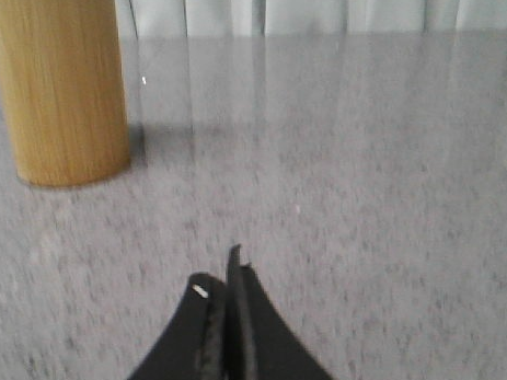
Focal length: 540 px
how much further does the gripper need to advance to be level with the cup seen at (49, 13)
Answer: 8.9 in
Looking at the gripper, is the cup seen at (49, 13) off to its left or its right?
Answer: left
